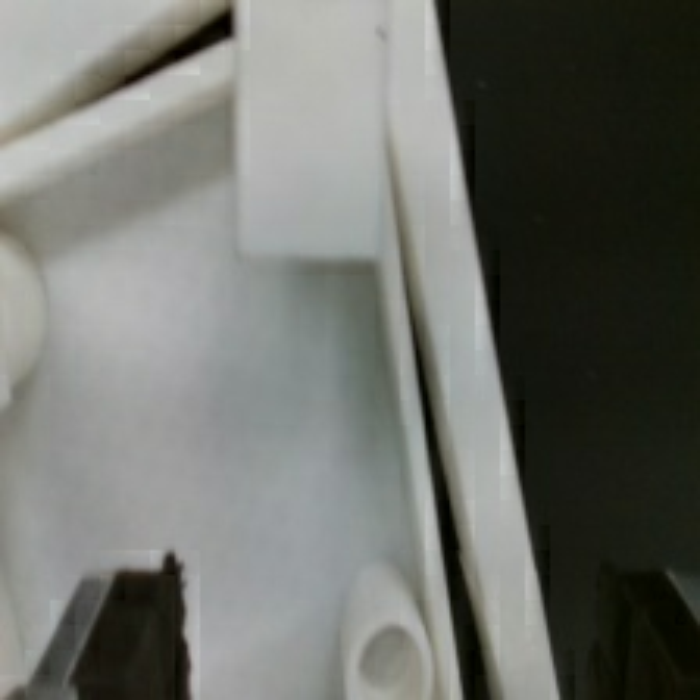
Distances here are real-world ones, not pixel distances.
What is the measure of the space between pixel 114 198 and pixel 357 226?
0.386 ft

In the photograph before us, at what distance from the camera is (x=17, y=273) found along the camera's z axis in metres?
0.171

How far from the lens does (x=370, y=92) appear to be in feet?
0.348

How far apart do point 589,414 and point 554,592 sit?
47 millimetres

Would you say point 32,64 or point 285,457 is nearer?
point 32,64

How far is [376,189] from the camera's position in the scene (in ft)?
0.355

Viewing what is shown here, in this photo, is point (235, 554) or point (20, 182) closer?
point (20, 182)

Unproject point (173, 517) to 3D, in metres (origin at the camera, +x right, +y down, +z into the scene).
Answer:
(-0.072, 0.039, 0.197)

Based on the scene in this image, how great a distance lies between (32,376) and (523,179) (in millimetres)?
196

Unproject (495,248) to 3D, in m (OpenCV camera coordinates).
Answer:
(0.058, -0.022, 0.203)

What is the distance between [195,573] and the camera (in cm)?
20.0

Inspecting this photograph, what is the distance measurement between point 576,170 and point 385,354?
0.295ft

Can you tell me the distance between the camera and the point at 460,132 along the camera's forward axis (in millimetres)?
197

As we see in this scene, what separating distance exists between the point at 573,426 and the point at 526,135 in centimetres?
7.4

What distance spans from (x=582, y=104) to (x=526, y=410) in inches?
2.92

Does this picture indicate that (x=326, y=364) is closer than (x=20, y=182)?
No

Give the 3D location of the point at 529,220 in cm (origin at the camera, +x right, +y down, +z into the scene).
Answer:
(7.2, -2.9, 20.4)

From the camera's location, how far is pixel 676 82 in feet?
0.676

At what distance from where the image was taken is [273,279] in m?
0.192

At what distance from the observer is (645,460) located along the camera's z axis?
22.1cm

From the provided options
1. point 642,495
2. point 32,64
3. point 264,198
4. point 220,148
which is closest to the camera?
point 264,198

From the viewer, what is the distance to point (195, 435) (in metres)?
0.195

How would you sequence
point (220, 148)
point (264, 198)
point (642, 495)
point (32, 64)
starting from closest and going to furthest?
1. point (264, 198)
2. point (32, 64)
3. point (220, 148)
4. point (642, 495)
